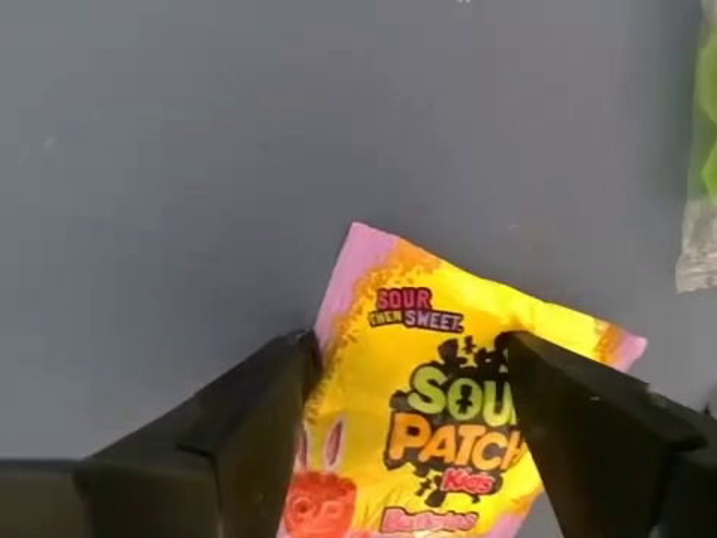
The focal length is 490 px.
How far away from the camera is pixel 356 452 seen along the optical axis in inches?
4.06

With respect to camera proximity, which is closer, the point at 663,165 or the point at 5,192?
the point at 5,192

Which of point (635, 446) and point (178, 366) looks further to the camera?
point (178, 366)

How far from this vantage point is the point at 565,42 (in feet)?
0.279

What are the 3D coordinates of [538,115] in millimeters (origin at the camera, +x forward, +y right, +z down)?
(89, 33, -28)

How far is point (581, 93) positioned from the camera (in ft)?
0.293

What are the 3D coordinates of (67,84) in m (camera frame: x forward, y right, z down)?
(0.071, -0.043, -0.027)

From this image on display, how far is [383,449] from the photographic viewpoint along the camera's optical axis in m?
0.103

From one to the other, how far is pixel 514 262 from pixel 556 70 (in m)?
0.037

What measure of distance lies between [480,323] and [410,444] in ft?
0.099

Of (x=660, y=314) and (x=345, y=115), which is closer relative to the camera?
(x=345, y=115)

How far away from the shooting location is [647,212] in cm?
10.3

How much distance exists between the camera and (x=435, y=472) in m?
0.107

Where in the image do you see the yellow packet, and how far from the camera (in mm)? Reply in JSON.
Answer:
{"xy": [368, 299], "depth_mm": 95}

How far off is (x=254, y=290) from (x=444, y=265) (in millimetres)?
37

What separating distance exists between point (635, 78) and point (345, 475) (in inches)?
3.87

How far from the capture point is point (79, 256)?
82 mm

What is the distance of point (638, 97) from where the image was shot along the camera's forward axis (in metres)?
0.092
